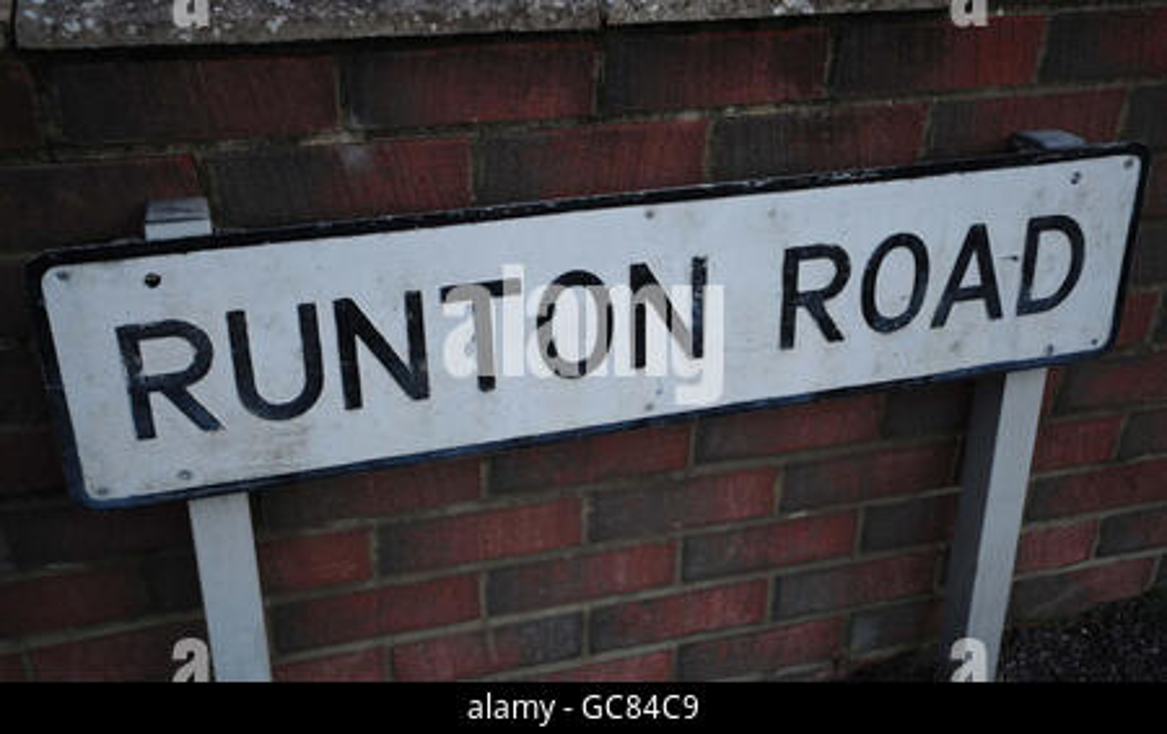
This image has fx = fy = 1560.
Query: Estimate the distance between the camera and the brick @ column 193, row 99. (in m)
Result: 1.19 m.
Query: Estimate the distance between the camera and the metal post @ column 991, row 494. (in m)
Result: 1.53 m.
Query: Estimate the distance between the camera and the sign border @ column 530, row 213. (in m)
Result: 1.22 m.
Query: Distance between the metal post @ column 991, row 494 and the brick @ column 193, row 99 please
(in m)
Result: 0.84 m.
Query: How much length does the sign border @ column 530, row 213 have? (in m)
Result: 0.85 m.
